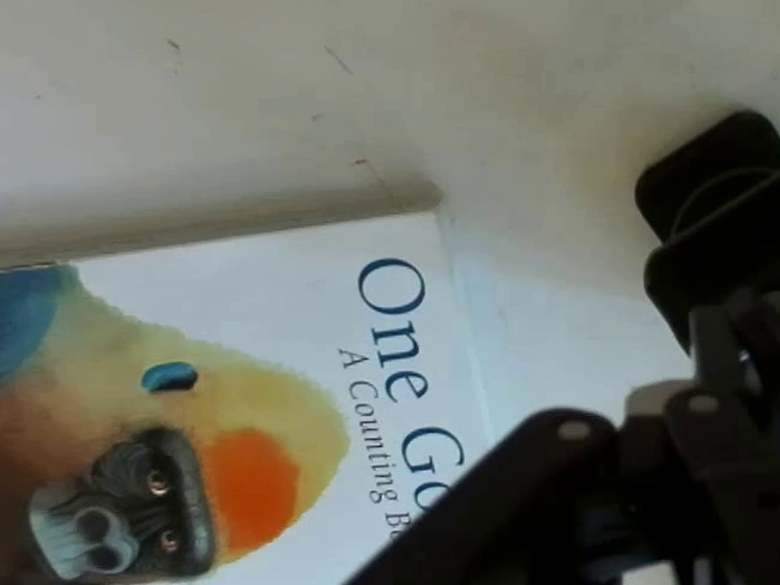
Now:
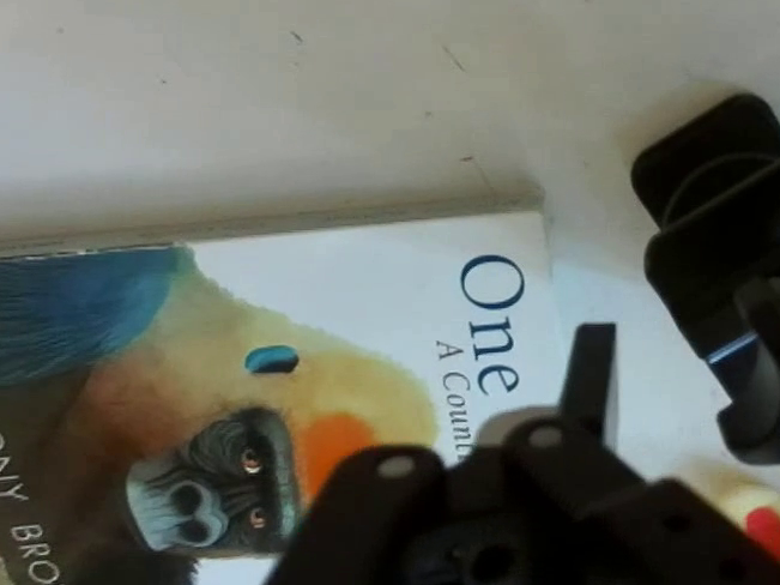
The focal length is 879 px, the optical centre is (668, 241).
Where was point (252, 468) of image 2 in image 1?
[159, 489]
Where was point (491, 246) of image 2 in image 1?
[388, 249]
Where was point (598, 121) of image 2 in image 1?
[491, 117]
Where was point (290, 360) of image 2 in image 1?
[189, 376]
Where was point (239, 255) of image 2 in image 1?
[124, 271]
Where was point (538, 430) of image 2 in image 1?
on the gripper
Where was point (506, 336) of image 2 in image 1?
[410, 341]
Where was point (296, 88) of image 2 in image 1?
[175, 97]
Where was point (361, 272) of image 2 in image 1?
[254, 283]
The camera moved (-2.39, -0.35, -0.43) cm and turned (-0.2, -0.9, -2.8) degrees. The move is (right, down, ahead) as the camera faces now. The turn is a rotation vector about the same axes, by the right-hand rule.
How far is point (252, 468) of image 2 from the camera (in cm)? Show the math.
Match in image 1: (159, 489)
Lens distortion: small
With the camera's turn undone = (159, 489) rotated by (0.2, 0.9, 2.8) degrees = (166, 459)
Disparity in x = 166 - 252 = -86 px
Pixels from centre = 166 - 668 = -502 px
Depth = (focal length * move right - pixels from centre * move ahead) / disparity = (879 * (-2.39) - (-502) * (-0.43)) / (-86) = (-2100.81 - 215.86) / (-86) = -2316.67 / (-86) = 26.9 cm
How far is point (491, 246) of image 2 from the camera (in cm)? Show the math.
Match in image 1: (388, 249)
Lens distortion: small
With the camera's turn undone = (388, 249) rotated by (0.2, 0.9, 2.8) degrees = (403, 233)
Disparity in x = 403 - 491 = -88 px
Pixels from centre = 403 - 668 = -265 px
Depth = (focal length * move right - pixels from centre * move ahead) / disparity = (879 * (-2.39) - (-265) * (-0.43)) / (-88) = (-2100.81 - 113.95) / (-88) = -2214.76 / (-88) = 25.2 cm
